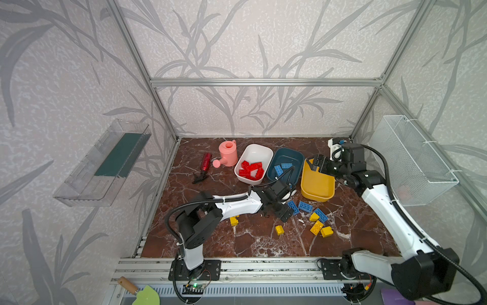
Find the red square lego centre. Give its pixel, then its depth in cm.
(245, 164), 103.9 cm
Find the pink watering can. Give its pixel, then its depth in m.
(228, 150), 1.013 m
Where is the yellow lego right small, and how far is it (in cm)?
(314, 217), 86.9 cm
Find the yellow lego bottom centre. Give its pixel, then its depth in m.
(279, 230), 0.829 m
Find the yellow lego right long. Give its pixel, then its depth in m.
(315, 229), 0.849 m
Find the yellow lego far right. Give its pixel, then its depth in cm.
(327, 231), 83.0 cm
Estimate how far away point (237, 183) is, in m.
1.016
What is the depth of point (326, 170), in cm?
69.8
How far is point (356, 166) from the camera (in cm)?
58.7
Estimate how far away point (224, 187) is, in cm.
100.6
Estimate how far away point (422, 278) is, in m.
0.383
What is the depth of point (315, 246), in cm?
81.3
